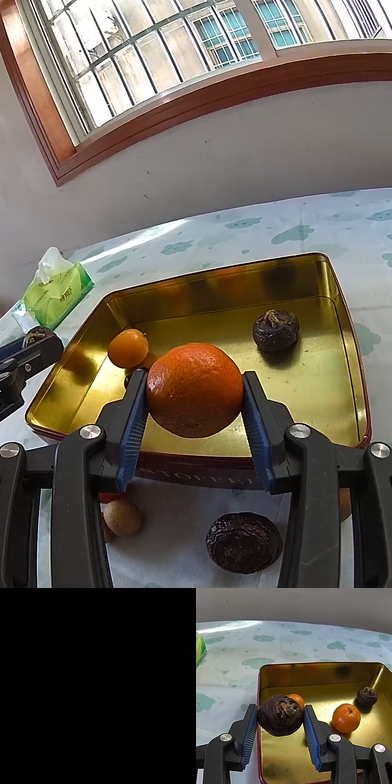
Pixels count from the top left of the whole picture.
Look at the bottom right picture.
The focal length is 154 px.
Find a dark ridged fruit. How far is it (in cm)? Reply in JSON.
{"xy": [280, 717], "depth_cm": 10.6}
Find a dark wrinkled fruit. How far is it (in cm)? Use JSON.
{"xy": [367, 696], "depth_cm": 21.9}
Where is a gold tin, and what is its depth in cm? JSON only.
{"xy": [328, 674], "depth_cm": 25.7}
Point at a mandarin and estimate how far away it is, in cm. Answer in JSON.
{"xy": [345, 717], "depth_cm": 17.8}
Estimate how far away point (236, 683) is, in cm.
26.9
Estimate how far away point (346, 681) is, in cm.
27.2
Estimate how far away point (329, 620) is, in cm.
63.1
